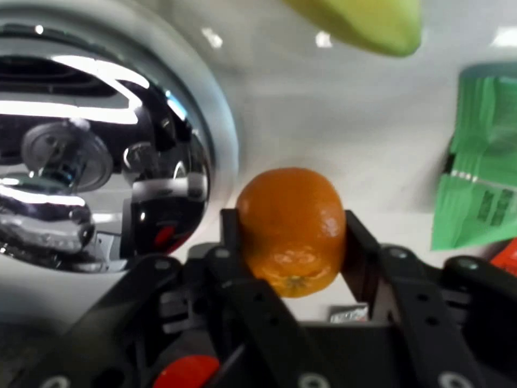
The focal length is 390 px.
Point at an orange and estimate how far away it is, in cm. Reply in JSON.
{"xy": [290, 237], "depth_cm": 14.0}
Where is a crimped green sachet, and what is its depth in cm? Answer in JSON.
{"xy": [501, 156], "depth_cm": 16.3}
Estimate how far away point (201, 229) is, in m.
0.208
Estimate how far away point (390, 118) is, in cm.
17.2
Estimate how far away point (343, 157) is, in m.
0.186
